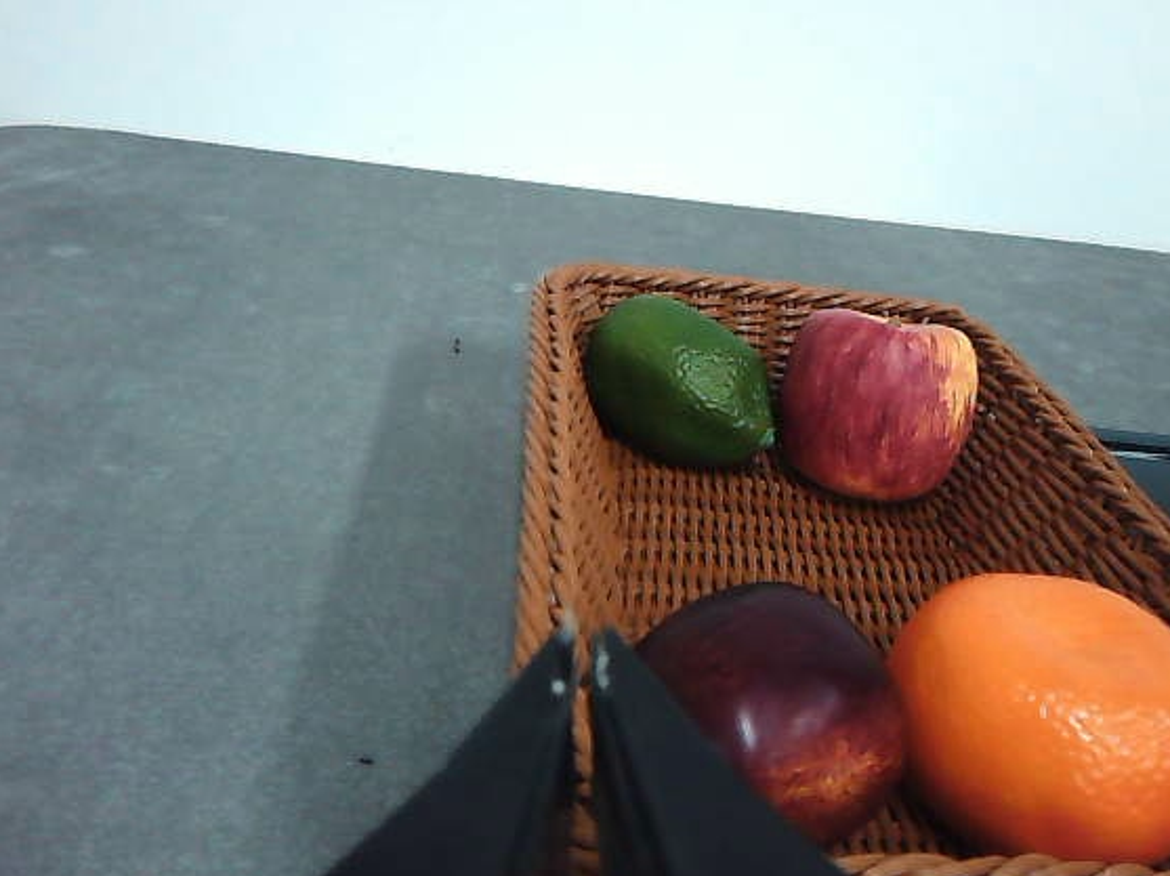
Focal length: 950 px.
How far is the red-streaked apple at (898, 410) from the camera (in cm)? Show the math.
Actual size: about 6.9 cm
Edge pixels: (780, 391), (971, 422)
Size in pixels = sqrt((971 - 780)^2 + (422 - 391)^2) = 193 px
Distance from the camera = focal length * actual size / size in pixels = 950 * 6.9 / 193 = 34.0 cm
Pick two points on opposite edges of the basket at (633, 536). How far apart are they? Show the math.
Actual size: about 19.9 cm
Edge pixels: (524, 462), (1147, 498)
Size in pixels = sqrt((1147 - 524)^2 + (498 - 462)^2) = 624 px
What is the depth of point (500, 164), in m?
0.705
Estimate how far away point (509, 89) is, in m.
0.676
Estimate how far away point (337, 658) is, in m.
0.288
